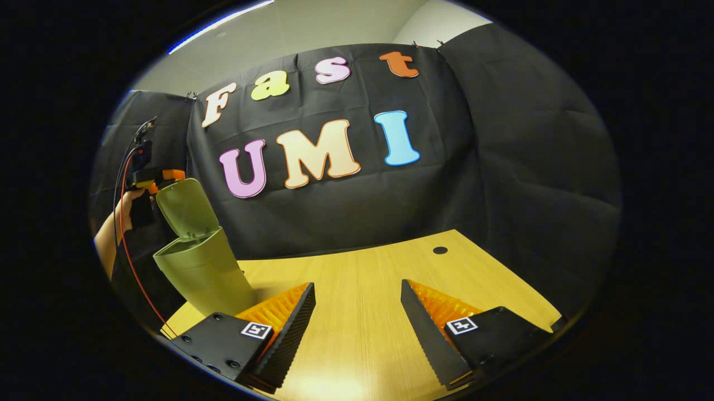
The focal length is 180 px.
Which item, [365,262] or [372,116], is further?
[372,116]

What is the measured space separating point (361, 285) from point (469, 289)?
0.314m

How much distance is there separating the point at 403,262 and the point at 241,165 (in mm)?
917

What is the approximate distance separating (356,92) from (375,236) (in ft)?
2.700

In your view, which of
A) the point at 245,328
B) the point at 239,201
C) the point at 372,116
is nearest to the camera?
the point at 245,328

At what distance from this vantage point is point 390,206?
810 millimetres

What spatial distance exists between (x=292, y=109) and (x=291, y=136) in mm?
178

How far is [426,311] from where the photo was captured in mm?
92

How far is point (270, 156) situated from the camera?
789 mm

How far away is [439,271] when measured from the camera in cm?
49.1

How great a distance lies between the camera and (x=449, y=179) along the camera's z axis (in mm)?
771

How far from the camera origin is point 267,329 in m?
0.067

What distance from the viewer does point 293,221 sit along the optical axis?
84.7cm

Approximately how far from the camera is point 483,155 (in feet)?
2.327

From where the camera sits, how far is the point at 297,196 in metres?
0.821

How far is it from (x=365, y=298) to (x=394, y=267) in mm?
173

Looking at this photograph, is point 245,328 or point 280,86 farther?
point 280,86

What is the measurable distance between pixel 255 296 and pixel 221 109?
3.972 feet

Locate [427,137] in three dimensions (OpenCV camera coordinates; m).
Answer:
(0.352, -0.424, 0.731)

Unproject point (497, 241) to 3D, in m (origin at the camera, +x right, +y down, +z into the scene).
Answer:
(0.773, 0.144, 0.740)

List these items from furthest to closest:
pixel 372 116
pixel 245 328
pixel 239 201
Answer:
pixel 239 201 > pixel 372 116 > pixel 245 328

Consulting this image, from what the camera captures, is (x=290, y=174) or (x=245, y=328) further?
(x=290, y=174)

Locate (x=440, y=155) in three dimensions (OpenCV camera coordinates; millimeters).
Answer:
(420, -332, 745)
